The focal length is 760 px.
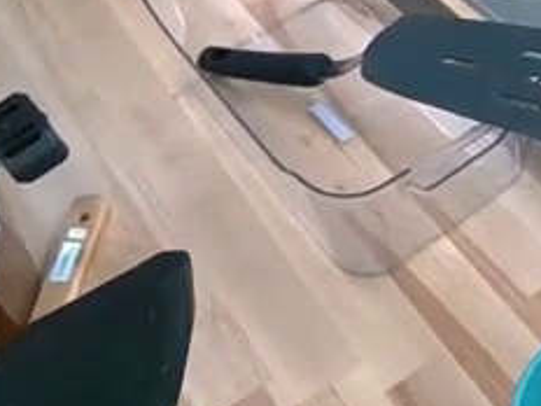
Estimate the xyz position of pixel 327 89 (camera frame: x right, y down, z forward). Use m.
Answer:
(0.043, -0.084, 0.553)

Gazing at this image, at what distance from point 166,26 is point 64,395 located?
57.8cm

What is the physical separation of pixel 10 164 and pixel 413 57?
230mm

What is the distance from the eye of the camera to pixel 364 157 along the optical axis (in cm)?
51.3

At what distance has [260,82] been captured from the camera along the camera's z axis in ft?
1.873

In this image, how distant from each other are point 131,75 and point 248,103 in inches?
4.06

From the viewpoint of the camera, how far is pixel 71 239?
0.516 m

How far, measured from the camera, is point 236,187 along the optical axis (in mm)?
521

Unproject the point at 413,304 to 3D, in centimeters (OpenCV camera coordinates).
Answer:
(8.6, 6.0, 44.8)

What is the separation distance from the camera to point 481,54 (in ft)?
1.288

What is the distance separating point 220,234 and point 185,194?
42mm

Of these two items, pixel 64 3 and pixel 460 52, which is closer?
pixel 460 52

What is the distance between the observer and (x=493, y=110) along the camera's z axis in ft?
1.219

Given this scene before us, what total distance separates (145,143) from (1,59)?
168mm

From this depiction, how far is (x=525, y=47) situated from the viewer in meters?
0.390

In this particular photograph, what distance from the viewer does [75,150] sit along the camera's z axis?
568mm

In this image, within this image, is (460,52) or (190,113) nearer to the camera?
(460,52)

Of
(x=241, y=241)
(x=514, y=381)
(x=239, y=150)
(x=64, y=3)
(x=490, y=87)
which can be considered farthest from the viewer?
(x=64, y=3)

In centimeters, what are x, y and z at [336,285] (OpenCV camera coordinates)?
(4.2, 5.0, 46.6)

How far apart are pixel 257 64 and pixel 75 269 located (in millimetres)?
182

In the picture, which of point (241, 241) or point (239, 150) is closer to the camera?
point (241, 241)

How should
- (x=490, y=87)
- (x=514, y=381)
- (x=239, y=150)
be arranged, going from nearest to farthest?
(x=490, y=87) < (x=514, y=381) < (x=239, y=150)

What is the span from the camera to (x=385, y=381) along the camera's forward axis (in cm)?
42.6
